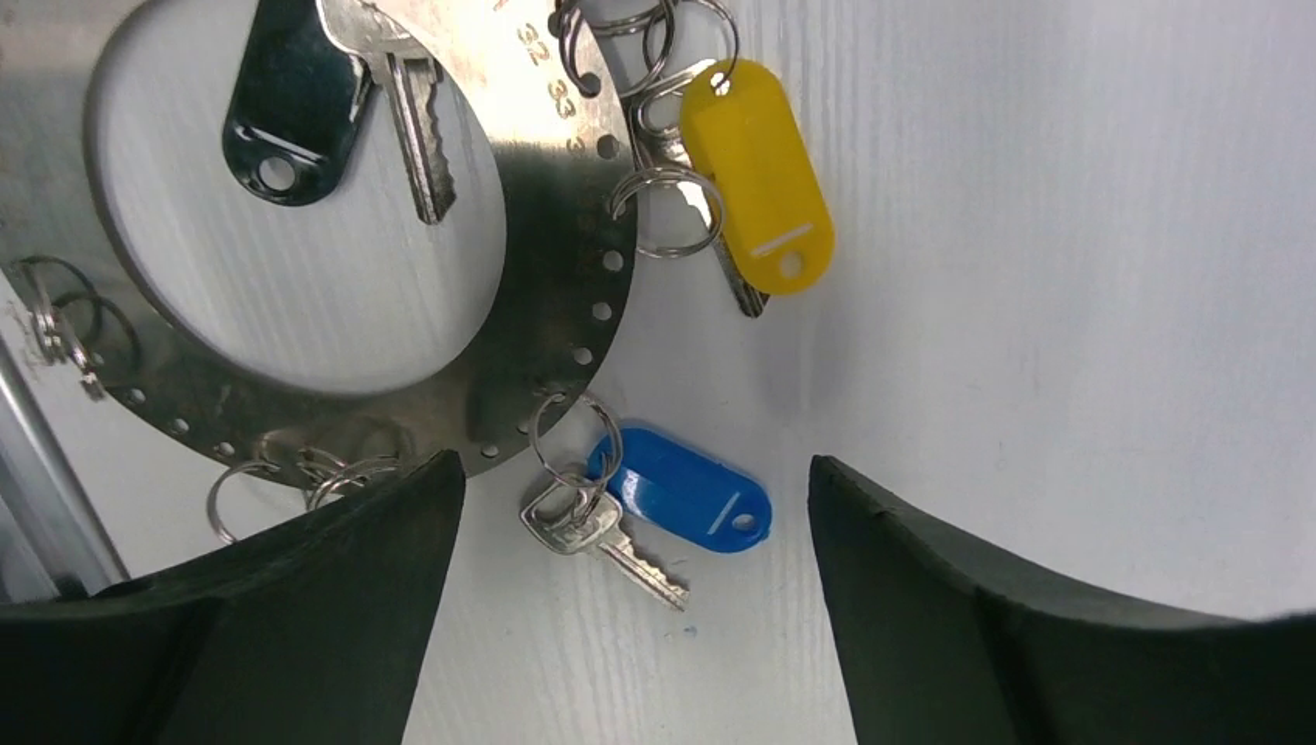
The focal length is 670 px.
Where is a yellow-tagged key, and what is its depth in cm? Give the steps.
Pixel: (742, 138)
Edge pixels: (715, 64), (798, 291)
Apparent size = √((798 − 715)² + (291 − 64)²) = 242 px
True size ≈ 4.9 cm
Distance from the camera = focal length × true size / apparent size = 670 × 4.9 / 242 = 13.6 cm
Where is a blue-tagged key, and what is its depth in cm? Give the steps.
Pixel: (678, 489)
Edge pixels: (623, 463), (769, 532)
Apparent size = √((769 − 623)² + (532 − 463)²) = 161 px
True size ≈ 4.2 cm
Distance from the camera = focal length × true size / apparent size = 670 × 4.2 / 161 = 17.5 cm
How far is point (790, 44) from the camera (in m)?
0.131
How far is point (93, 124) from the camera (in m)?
0.137
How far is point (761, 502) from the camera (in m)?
0.169
